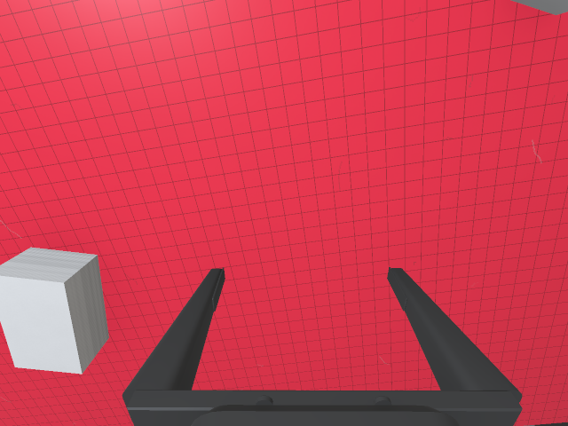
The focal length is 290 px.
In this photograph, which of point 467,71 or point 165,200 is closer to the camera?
point 467,71

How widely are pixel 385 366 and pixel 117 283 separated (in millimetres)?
184

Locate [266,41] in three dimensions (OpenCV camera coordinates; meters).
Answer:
(-0.008, -0.075, 0.125)

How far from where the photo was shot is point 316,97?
13.3 cm

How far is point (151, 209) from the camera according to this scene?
156 mm

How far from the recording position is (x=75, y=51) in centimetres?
12.8

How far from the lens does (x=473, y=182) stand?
147 millimetres

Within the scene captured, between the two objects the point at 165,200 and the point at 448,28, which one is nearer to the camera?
the point at 448,28

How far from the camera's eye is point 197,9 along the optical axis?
0.397ft

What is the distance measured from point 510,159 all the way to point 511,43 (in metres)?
0.05

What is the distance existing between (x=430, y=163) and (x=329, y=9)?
3.35 inches

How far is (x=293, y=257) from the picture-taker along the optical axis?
166 mm

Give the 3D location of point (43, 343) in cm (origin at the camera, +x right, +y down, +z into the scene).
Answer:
(-13.2, 7.2, 15.8)

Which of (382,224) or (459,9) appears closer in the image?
(459,9)

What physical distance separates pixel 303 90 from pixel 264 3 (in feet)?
0.12

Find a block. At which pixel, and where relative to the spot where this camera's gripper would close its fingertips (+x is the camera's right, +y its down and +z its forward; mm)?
(52, 310), offset (-132, 17, -10)

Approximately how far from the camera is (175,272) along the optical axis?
0.17 metres

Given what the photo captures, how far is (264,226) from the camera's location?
159 mm
